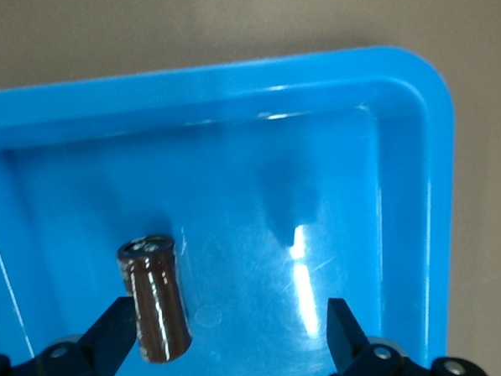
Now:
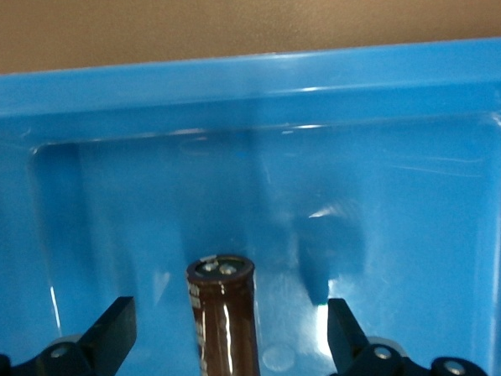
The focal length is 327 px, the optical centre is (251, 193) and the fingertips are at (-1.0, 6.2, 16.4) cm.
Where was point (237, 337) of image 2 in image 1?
[163, 301]
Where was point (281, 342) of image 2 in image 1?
[209, 302]
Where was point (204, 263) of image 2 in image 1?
[133, 244]
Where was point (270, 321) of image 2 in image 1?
[198, 285]
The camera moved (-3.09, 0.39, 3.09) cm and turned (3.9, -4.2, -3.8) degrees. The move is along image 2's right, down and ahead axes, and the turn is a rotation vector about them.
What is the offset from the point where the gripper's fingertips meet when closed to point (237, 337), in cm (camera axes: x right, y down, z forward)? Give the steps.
Same point in image 1: (163, 301)
Lens distortion: small
With the camera's turn undone = (163, 301) rotated by (-3.9, 4.2, 3.8) degrees = (179, 319)
Shift in x = 179 - 237 = -58 px
Pixels from centre = 179 - 251 = -72 px
Depth = (focal length * move right - pixels from centre * move ahead) / shift = (327 * (-3.09) - (-72) * 3.09) / (-58) = (-1010.43 - (-222.48)) / (-58) = -787.95 / (-58) = 13.6 cm
Right of the camera = (x - centre x) * depth / focal length = (237 - 251) * 13.6 / 327 = -0.6 cm
Down from the camera = (y - centre y) * depth / focal length = (337 - 193) * 13.6 / 327 = 6.0 cm
Offset = (right, down, depth) - fingertips = (-0.6, 6.0, 13.6) - (-1.0, 6.2, 16.4) = (0.4, -0.2, -2.8) cm
Is that point where the fingertips would close? maybe
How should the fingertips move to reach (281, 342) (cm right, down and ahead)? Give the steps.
Same point in image 1: (209, 302)
Lens distortion: small
With the camera's turn undone = (209, 302) rotated by (-3.9, 4.2, 3.8) degrees = (224, 324)
Shift in x = 224 - 281 = -57 px
Pixels from centre = 224 - 251 = -27 px
Depth = (focal length * move right - pixels from centre * move ahead) / shift = (327 * (-3.09) - (-27) * 3.09) / (-57) = (-1010.43 - (-83.43)) / (-57) = -927 / (-57) = 16.3 cm
Right of the camera = (x - centre x) * depth / focal length = (281 - 251) * 16.3 / 327 = 1.5 cm
Down from the camera = (y - centre y) * depth / focal length = (342 - 193) * 16.3 / 327 = 7.4 cm
Offset = (right, down, depth) - fingertips = (1.5, 7.4, 16.3) - (-1.0, 6.2, 16.4) = (2.5, 1.2, -0.1) cm
Is that point where the fingertips would close? maybe
